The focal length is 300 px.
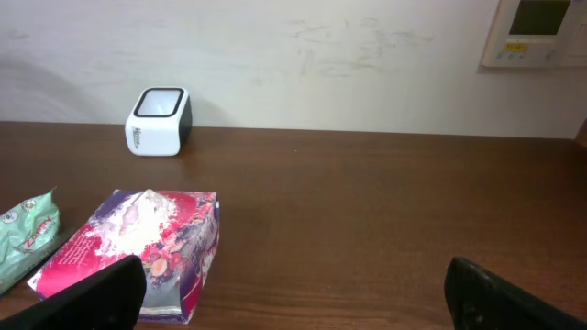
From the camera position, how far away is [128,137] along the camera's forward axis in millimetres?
499

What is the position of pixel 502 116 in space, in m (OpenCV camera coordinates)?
(0.431, -0.096, 0.602)

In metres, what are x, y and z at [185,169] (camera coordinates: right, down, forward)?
(-0.172, 0.009, 0.486)

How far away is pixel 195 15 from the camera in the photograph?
534 mm

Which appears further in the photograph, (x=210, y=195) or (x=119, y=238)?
(x=210, y=195)

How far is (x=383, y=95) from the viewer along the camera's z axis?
59.1cm

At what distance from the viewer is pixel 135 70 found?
1.929ft

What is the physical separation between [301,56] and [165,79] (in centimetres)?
27.5

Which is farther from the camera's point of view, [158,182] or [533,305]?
[158,182]

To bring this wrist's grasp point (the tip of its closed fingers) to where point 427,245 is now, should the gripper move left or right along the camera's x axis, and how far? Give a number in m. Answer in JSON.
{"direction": "right", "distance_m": 0.160}

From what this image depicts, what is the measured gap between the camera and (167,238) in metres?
0.26

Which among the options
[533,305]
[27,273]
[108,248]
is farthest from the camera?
[27,273]

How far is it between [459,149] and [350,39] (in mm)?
293

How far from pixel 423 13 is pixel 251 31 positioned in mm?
304

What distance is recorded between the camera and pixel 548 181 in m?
0.47

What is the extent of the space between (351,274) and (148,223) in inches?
8.09

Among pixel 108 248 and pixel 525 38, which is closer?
pixel 108 248

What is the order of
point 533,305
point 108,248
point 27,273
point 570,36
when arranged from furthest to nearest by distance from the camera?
point 570,36, point 27,273, point 108,248, point 533,305

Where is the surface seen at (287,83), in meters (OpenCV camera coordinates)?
(-0.006, -0.158, 0.588)

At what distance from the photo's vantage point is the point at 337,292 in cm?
28.6

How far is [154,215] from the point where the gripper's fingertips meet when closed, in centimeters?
22.6

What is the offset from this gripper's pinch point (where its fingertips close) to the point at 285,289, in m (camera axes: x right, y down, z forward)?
(-0.005, 0.087, 0.193)

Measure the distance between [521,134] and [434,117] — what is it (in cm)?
19.2

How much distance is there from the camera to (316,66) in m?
0.57

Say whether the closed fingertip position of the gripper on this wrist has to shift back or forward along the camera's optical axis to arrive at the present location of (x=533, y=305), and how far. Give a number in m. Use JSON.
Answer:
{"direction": "back", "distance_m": 0.032}

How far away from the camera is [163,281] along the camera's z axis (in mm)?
235

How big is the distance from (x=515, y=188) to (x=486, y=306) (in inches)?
18.90
